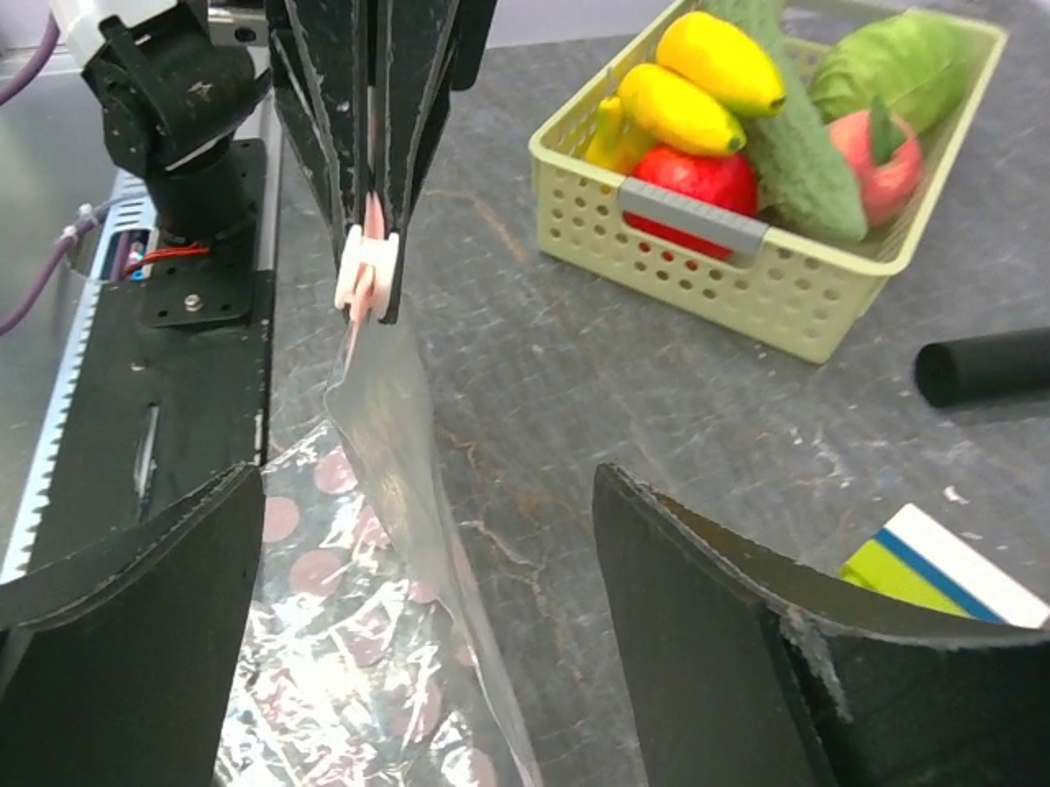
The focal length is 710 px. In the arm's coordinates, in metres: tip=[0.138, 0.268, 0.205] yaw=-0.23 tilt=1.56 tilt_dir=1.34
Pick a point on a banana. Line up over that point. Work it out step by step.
Banana: pixel (676, 113)
Going straight down, the gripper lands at: (448, 717)
Gap right in the image ≈ 0.135 m
Gap up in the image ≈ 0.293 m
Image right, in the arm's axes = (cos(yaw), sin(yaw)) = (cos(-0.23), sin(-0.23)) = (0.974, -0.228)
Image up, in the arm's axes = (-sin(yaw), cos(yaw)) = (0.228, 0.974)
Move = gap right × image right + gap up × image up = 0.135 × (0.974, -0.228) + 0.293 × (0.228, 0.974) = (0.198, 0.255) m
Goal = tip + move = (0.138, 0.268) + (0.198, 0.255) = (0.336, 0.523) m
Length of the move = √(0.198² + 0.255²) = 0.323 m
Already lined up (within 0.02 m)? 0.323 ≥ 0.02, so no
